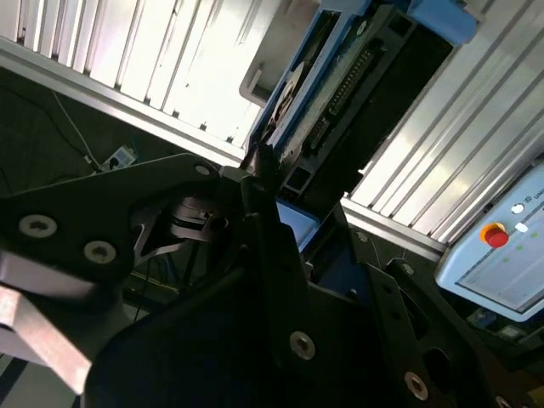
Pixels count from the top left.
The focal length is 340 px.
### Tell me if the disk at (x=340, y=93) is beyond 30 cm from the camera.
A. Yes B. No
B.

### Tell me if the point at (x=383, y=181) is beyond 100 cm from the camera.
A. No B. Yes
A.

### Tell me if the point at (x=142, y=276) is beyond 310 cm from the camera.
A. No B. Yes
A.

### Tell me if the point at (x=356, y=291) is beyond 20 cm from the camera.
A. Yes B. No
B.

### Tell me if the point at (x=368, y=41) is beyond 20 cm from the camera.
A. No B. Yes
A.

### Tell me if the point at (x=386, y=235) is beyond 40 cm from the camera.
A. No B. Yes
B.

